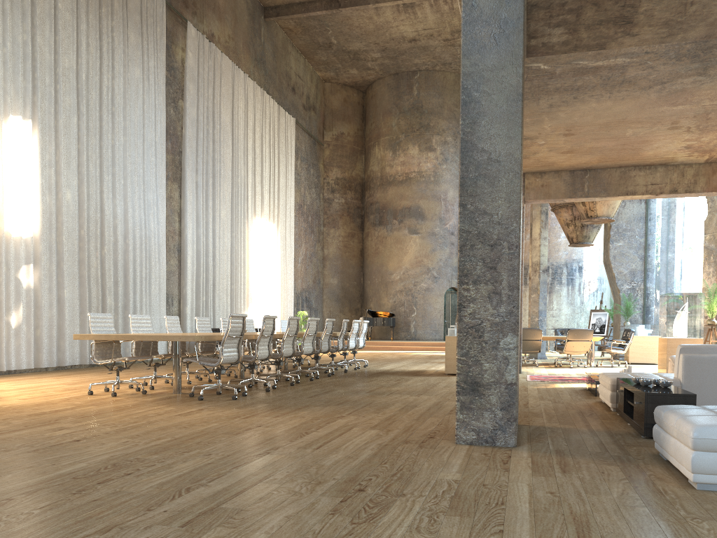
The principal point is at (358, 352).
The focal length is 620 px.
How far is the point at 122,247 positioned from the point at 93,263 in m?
1.05

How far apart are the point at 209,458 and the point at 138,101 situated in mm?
12312

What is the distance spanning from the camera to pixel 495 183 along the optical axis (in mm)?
4468

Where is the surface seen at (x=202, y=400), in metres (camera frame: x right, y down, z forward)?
(-1.83, 0.56, 7.21)

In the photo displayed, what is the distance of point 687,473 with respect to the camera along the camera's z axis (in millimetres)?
3431

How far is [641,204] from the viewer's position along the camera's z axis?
1715 centimetres

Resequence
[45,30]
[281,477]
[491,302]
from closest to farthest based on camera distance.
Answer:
[281,477]
[491,302]
[45,30]

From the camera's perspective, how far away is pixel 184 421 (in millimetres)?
5601

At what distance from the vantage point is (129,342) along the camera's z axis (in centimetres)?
1356

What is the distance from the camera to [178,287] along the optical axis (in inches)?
625

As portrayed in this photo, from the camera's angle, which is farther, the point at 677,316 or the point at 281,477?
the point at 677,316

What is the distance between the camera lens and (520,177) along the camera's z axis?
14.5ft

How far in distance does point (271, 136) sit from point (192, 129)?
17.5 feet

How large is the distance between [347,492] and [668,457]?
212 cm

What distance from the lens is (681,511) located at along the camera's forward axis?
2950 mm

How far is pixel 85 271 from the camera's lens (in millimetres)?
12169

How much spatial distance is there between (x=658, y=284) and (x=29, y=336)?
171 feet

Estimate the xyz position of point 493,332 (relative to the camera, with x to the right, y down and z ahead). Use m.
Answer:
(0.99, -0.15, 4.51)

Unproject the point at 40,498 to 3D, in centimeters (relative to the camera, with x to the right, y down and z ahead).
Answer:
(-159, 73, 307)

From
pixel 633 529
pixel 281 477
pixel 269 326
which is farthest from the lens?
pixel 269 326

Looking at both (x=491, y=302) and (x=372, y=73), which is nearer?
(x=491, y=302)

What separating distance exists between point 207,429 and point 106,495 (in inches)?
81.0

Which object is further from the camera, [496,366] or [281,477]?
[496,366]
